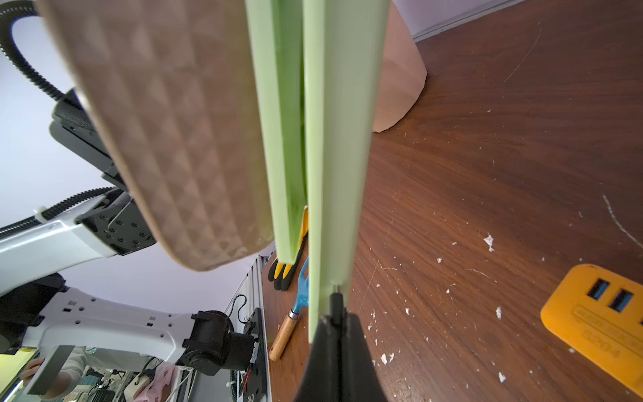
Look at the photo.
distance between point (70, 260) and the small black plug at (336, 300) (inches) = 14.5
point (497, 135) distance from point (345, 318) (inches) = 11.0
camera depth of point (345, 318) (inches) = 3.3
